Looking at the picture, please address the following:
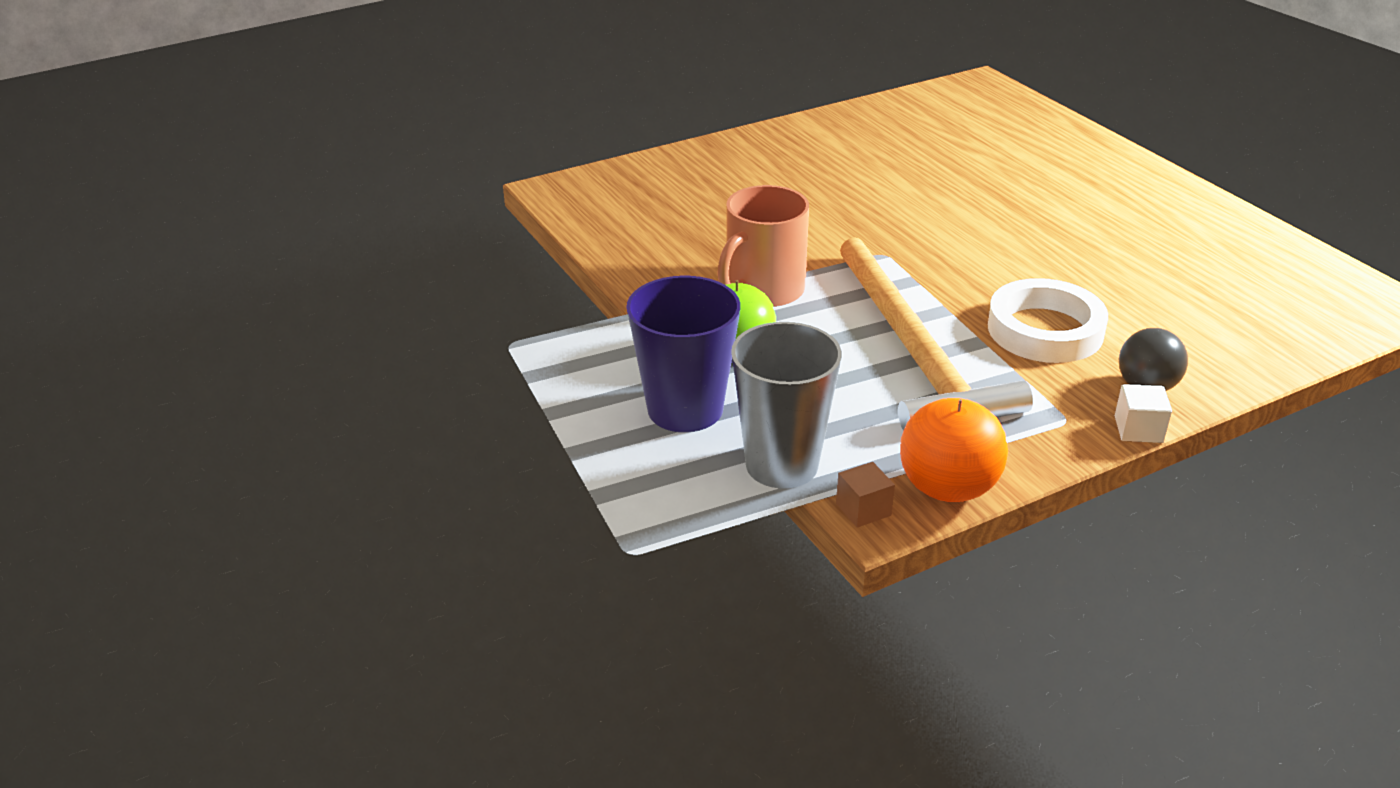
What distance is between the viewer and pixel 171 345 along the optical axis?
243.8 centimetres

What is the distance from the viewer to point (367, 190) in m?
2.939

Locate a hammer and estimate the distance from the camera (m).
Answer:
[927,346], 1.130 m

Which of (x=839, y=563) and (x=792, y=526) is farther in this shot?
(x=792, y=526)

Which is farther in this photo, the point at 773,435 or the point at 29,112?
the point at 29,112

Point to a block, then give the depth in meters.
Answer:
[865, 494], 0.963 meters

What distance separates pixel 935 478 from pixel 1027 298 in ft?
1.062

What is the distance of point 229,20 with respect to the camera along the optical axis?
372.0 cm

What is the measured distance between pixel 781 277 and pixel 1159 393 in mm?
354

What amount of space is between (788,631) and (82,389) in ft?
4.508

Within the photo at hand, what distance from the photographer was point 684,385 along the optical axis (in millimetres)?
1037

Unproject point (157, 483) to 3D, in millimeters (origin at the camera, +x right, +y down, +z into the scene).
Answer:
(-888, 146, 2114)

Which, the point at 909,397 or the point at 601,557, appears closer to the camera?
the point at 909,397

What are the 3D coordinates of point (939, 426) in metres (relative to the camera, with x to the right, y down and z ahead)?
(0.179, 0.024, 0.964)

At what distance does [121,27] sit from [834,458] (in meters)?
3.226

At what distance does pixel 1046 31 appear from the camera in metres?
3.702

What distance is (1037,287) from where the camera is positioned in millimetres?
1212

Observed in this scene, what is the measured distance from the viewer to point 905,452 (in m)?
0.982

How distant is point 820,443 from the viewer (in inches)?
39.51
